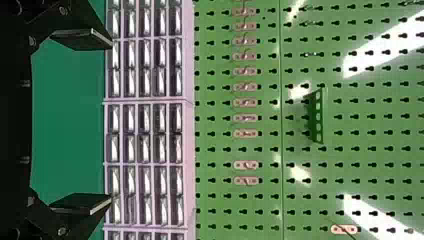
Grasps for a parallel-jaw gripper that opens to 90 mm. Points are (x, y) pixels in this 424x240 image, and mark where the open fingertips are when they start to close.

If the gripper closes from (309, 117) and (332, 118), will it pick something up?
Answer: Yes

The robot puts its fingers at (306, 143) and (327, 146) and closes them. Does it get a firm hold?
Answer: No

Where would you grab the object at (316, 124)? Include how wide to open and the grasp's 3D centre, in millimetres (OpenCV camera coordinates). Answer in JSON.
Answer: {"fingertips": [[308, 121], [331, 115]], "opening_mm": 68, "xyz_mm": [310, -10, 623]}

